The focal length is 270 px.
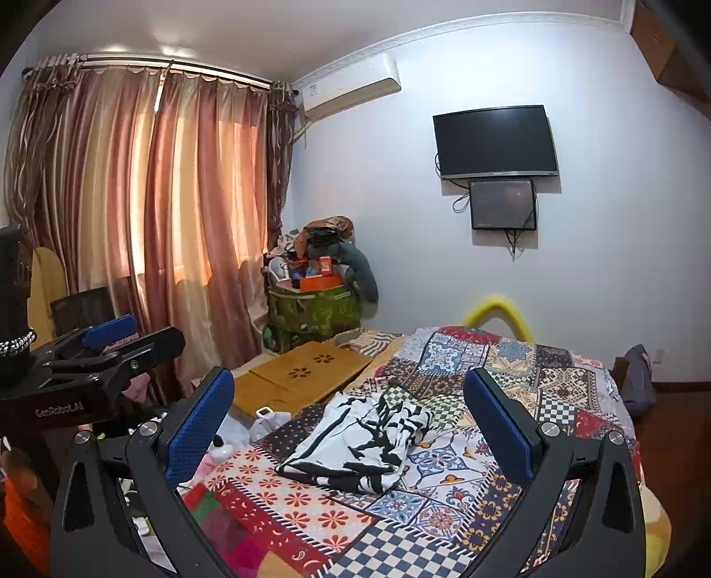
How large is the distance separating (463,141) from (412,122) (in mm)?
412

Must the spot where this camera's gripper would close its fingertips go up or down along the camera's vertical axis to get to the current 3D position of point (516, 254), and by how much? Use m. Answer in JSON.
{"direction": "up", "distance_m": 0.277}

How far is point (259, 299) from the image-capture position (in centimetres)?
198.5

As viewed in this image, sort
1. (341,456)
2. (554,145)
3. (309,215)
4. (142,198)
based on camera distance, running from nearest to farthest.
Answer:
(341,456) → (554,145) → (142,198) → (309,215)

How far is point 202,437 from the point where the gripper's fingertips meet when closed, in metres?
0.074

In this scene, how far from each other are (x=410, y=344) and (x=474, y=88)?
162.1 centimetres

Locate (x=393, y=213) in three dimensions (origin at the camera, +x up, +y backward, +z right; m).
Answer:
(0.560, -1.799, 0.314)

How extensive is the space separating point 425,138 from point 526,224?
84.5 cm

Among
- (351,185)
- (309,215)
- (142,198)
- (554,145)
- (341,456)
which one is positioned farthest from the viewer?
(309,215)

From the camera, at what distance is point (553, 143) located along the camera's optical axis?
3.414 feet

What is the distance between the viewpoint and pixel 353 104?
1.772 metres

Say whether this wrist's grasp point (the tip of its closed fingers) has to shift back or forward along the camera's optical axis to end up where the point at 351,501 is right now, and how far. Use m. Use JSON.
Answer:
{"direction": "forward", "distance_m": 0.185}

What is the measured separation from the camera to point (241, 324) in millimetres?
1780

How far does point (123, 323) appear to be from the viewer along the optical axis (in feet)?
0.597

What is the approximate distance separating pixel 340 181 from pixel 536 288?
1580 millimetres

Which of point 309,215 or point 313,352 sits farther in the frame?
point 309,215

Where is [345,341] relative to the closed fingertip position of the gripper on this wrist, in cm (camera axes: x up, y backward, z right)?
(-17.9, -115.0, -1.0)

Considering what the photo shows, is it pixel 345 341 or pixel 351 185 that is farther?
pixel 351 185

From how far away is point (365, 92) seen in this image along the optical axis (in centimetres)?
159.8

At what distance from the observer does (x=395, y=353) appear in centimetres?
94.0

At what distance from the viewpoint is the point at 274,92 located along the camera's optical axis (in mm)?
1894

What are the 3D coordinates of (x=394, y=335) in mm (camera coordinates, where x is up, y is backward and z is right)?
(-189, -1278, 222)

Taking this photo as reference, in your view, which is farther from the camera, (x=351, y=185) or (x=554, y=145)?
(x=351, y=185)

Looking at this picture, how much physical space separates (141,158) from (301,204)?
1405mm

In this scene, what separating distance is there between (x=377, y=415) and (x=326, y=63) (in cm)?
254.6

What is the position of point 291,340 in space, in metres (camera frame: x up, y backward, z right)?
(-0.339, -2.027, -0.420)

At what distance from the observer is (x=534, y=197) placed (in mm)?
1178
